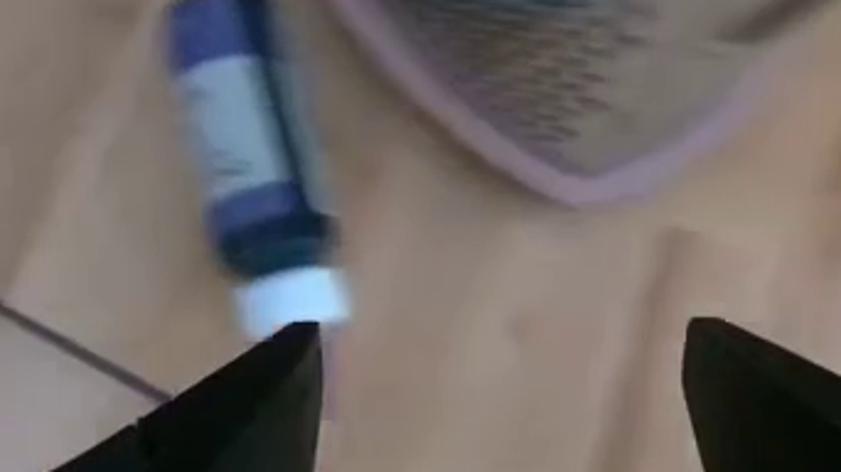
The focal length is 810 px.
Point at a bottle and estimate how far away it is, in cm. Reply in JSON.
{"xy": [239, 102], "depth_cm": 21.6}
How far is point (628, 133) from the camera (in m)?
0.22
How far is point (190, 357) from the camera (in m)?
0.23
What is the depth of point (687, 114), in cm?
21.5
